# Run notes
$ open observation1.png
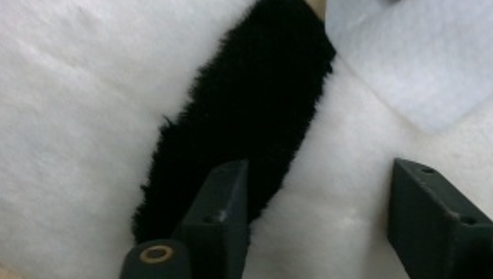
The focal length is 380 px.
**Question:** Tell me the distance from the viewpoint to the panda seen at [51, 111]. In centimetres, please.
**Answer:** 13.0 centimetres

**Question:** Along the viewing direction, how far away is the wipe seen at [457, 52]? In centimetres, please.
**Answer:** 12.1 centimetres

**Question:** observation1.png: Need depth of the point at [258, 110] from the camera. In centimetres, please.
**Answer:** 13.1 centimetres

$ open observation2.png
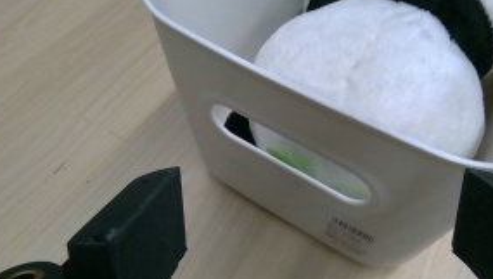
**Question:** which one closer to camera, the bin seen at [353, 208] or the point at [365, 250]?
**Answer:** The bin seen at [353, 208]

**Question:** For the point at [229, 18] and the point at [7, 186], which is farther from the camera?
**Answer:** The point at [7, 186]

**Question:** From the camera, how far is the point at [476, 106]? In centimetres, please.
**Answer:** 17.9 centimetres

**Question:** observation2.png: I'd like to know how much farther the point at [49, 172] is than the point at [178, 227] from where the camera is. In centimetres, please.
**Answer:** 19.9 centimetres

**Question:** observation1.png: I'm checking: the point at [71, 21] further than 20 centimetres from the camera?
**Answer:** No

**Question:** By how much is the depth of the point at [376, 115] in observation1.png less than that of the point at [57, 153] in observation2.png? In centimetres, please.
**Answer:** 17.7 centimetres

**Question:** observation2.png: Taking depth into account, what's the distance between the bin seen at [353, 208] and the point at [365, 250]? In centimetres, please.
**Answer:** 4.9 centimetres

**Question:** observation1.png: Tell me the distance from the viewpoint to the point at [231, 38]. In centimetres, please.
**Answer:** 13.5 centimetres

